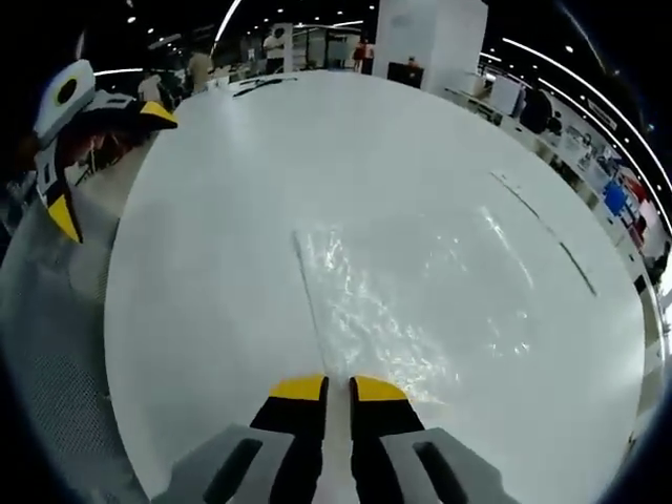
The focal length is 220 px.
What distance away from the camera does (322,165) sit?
0.816 feet

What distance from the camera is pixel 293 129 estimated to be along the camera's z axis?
321 millimetres

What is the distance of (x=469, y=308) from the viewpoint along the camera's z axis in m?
0.15

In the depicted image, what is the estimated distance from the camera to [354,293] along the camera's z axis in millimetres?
156

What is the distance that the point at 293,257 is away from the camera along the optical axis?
0.17 meters

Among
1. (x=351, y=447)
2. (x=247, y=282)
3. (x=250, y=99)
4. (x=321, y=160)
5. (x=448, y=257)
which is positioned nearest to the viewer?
(x=351, y=447)

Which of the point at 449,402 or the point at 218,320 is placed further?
the point at 218,320

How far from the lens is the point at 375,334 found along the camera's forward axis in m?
0.14

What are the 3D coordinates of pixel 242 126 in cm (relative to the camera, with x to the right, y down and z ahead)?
(-19.1, -28.7, 34.4)

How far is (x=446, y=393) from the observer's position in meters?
0.12

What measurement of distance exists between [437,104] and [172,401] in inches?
39.52

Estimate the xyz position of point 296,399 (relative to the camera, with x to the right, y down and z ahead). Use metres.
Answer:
(-0.017, 0.053, 0.078)

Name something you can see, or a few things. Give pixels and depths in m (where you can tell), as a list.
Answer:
- crinkly clear zip bag (404, 310)
- glossy white counter (210, 294): 0.148 m

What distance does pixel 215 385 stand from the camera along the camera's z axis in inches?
4.43

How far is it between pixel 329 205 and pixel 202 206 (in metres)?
0.14

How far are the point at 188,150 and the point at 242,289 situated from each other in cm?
34.3

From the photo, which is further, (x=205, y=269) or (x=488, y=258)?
(x=488, y=258)

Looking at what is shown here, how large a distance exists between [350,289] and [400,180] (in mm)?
161
